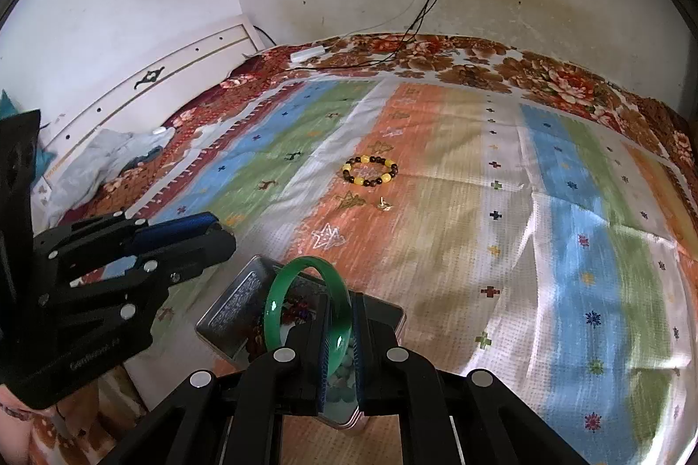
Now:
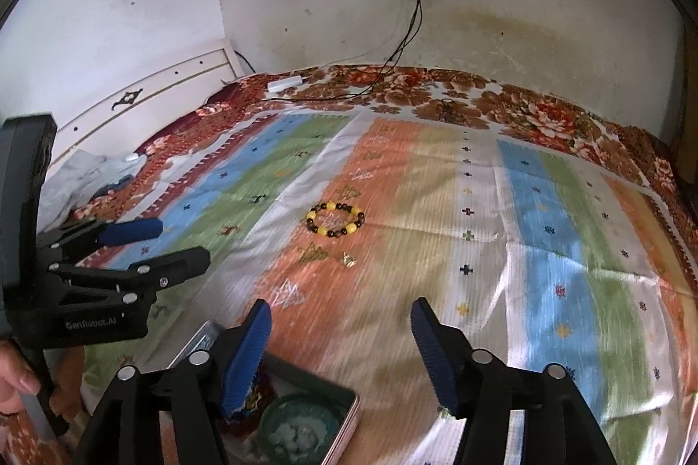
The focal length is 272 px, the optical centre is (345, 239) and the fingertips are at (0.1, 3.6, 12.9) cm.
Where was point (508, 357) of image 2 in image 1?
[537, 296]
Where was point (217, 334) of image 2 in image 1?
[264, 273]
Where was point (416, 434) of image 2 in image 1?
[457, 364]
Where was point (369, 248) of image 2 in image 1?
[404, 195]
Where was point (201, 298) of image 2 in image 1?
[242, 247]
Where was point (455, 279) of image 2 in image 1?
[486, 223]
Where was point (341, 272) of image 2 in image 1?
[379, 216]
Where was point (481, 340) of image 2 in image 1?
[512, 279]
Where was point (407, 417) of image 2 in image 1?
[448, 348]
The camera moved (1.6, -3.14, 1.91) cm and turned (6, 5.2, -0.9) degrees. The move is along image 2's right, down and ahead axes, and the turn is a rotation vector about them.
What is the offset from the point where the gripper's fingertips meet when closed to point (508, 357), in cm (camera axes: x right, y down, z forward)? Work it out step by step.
Match in image 1: (537, 296)
Lens distortion: too large to triangulate
Depth ≈ 21.3 cm
Right of the camera ≈ 16.1 cm
Down from the camera ≈ 11.6 cm
From the fingertips = (right, down, depth) − fingertips = (16.1, 11.6, 21.3) − (0.1, 3.6, 12.9) = (16.0, 8.0, 8.4) cm
Is that point where the fingertips would close? no
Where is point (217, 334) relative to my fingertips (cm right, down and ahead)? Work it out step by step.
Match in image 1: (264, 273)
Lens distortion: too large to triangulate
Depth ≈ 20.7 cm
Right of the camera ≈ -11.1 cm
Down from the camera ≈ 8.3 cm
From the fingertips = (right, down, depth) − fingertips = (-11.1, 8.3, 20.7) − (0.1, 3.6, 12.9) = (-11.2, 4.7, 7.8) cm
Is that point where the fingertips would close? no
